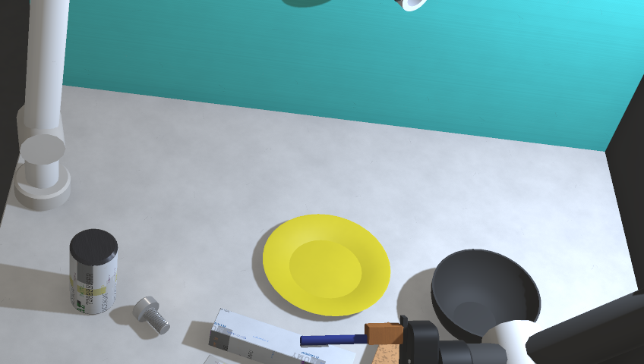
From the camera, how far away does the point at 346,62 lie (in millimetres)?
1860

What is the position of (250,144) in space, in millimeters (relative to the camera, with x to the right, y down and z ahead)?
(-123, -64, 1877)

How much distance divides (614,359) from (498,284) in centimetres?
40.6

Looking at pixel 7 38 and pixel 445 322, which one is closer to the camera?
pixel 445 322

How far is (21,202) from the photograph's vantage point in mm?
1699

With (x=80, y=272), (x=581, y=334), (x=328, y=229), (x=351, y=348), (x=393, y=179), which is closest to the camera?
(x=581, y=334)

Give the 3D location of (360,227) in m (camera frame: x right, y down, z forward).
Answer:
(0.062, 0.074, 1.765)

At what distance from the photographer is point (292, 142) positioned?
189.7cm

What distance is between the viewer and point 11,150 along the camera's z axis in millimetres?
3049

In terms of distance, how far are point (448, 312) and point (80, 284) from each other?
1.831 ft

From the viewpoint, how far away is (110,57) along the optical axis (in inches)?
73.00

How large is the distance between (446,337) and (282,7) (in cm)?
58.8

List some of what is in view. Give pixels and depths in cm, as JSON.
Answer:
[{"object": "bowl", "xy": [481, 293], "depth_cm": 172.3}, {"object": "bolt", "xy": [150, 314], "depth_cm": 157.4}]

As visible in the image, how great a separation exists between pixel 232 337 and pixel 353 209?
1.176ft

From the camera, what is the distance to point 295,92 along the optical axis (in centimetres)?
191.0

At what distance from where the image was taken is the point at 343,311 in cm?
164.8

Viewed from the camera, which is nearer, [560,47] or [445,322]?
[445,322]

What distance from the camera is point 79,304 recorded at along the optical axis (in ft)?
5.16
